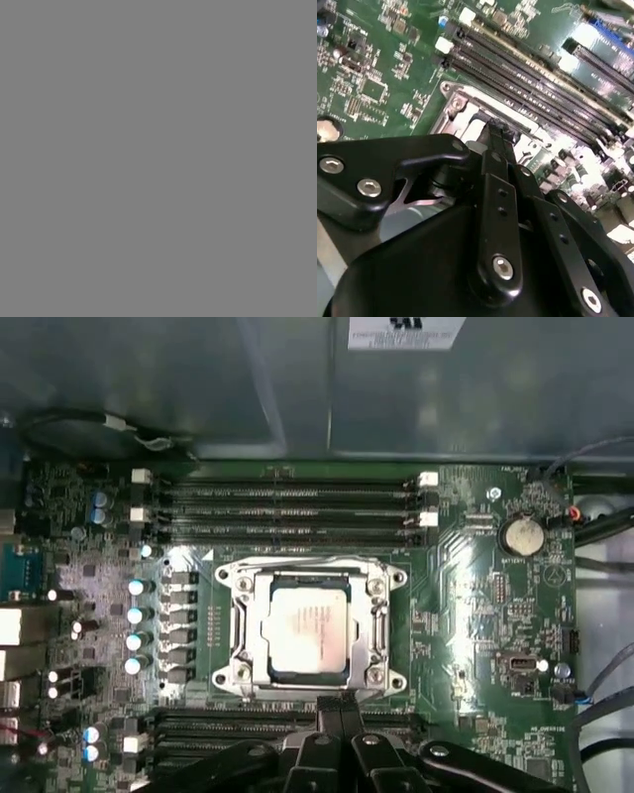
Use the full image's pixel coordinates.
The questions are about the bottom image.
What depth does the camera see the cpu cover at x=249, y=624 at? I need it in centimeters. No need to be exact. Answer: 21 cm
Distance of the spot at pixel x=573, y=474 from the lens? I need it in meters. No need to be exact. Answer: 0.23 m
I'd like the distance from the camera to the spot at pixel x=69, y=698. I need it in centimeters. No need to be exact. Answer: 21 cm
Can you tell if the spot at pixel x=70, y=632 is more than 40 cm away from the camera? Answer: no
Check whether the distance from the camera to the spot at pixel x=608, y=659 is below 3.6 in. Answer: no
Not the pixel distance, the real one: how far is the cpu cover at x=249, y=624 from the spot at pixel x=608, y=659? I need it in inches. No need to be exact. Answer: 8 in
